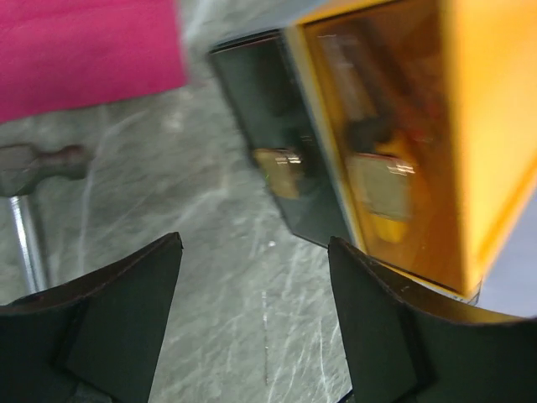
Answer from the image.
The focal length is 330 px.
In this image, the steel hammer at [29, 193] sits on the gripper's left.
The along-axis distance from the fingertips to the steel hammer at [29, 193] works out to 18 mm.
